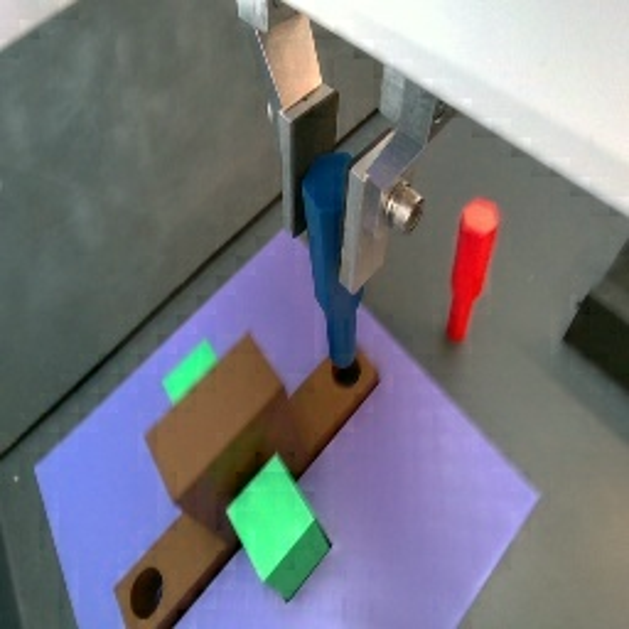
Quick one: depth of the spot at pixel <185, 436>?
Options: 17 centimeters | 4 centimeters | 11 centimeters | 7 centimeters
17 centimeters
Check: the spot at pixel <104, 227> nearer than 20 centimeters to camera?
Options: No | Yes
No
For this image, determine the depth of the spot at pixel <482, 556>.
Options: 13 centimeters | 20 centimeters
20 centimeters
